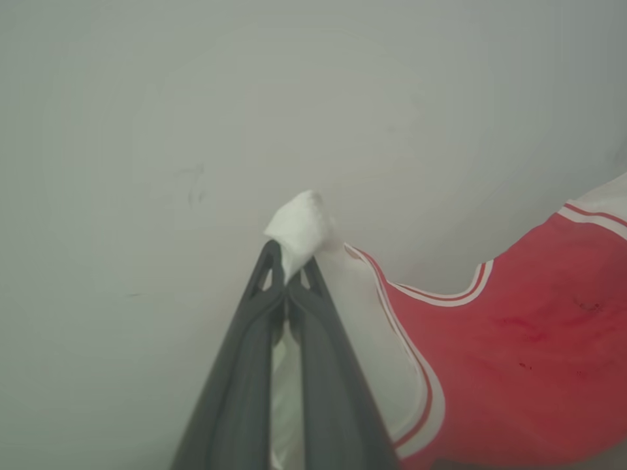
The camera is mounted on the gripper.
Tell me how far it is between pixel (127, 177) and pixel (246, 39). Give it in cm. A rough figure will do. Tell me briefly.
Looks like 20 cm.
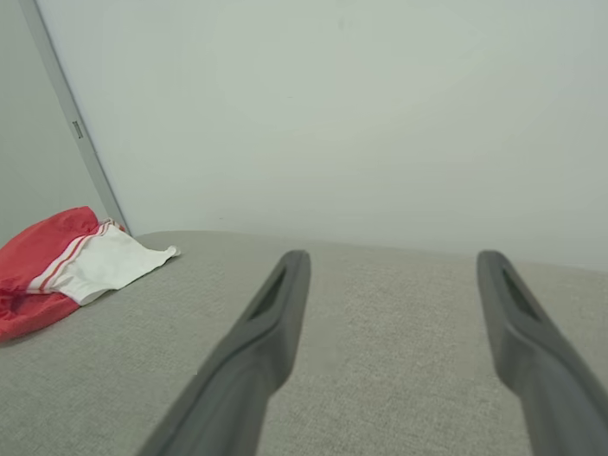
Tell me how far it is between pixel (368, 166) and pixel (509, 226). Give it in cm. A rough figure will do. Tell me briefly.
Looks like 24 cm.
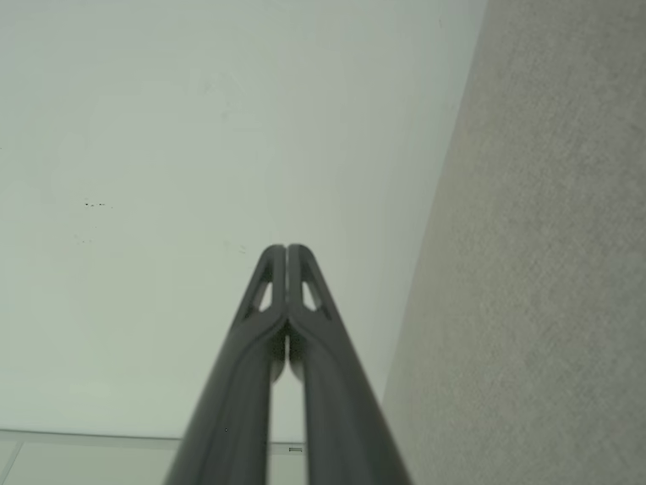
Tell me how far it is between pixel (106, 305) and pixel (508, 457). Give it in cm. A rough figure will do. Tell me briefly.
Looks like 80 cm.
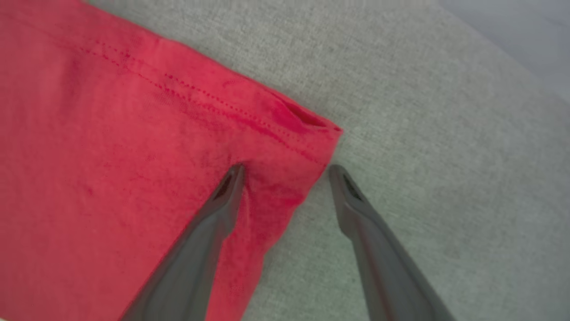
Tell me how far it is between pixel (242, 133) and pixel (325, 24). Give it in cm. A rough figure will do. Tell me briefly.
Looks like 7 cm.
